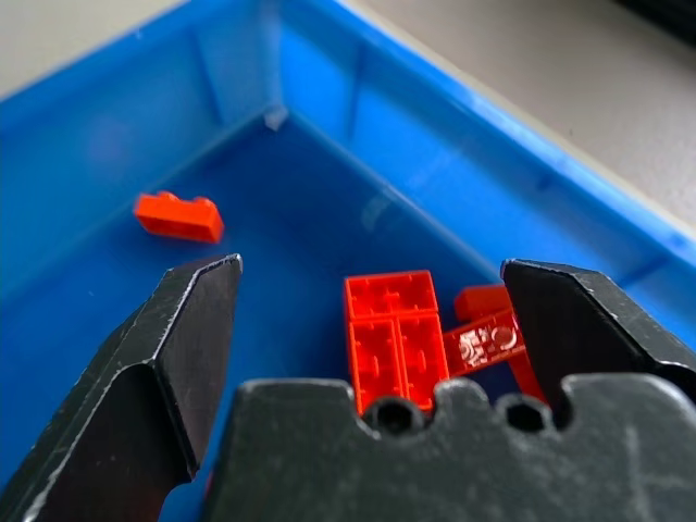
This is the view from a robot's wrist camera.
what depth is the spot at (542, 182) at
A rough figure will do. 6 in.
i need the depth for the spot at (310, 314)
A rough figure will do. 7 in.
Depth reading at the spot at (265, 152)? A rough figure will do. 9 in.
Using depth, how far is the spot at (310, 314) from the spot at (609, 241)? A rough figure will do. 5 in.
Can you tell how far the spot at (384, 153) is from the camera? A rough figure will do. 8 in.
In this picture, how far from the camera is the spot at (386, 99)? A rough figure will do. 7 in.
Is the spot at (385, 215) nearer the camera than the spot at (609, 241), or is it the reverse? The spot at (609, 241).
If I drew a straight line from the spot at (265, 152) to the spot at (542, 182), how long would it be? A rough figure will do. 5 in.
